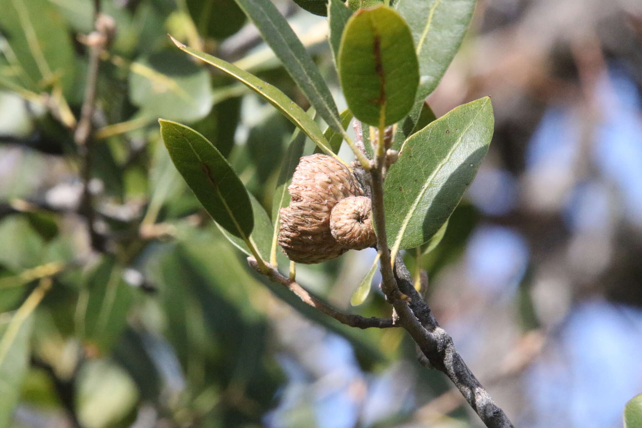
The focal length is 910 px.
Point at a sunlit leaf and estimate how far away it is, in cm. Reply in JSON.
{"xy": [268, 96], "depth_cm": 20.6}
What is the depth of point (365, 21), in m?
0.181
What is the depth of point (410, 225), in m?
0.226
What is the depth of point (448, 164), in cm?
22.7
